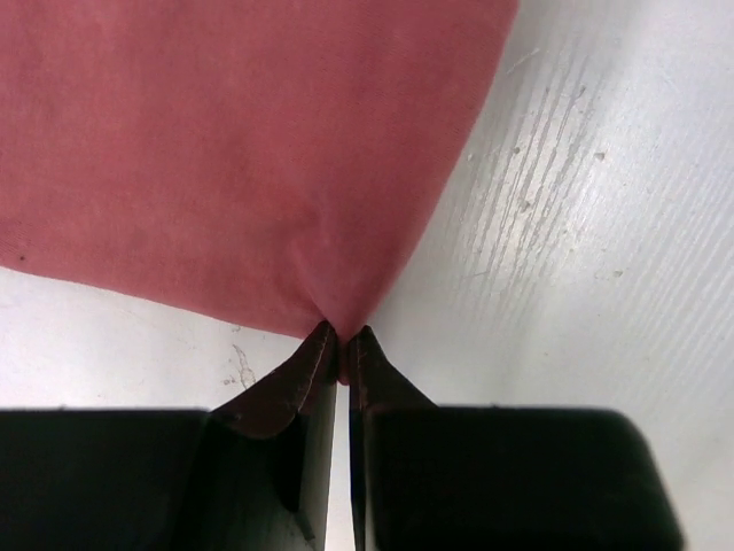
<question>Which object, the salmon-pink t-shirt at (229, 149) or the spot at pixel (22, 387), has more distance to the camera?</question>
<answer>the spot at pixel (22, 387)</answer>
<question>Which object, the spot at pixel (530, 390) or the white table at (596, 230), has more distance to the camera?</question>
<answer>the spot at pixel (530, 390)</answer>
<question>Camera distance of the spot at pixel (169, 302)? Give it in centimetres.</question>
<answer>15.8 cm</answer>
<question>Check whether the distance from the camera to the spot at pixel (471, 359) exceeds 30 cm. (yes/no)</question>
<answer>no</answer>
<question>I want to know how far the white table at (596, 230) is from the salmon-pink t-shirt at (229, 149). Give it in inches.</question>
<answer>4.6 in</answer>
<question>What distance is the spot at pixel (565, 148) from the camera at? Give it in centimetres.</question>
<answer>13.3 cm</answer>
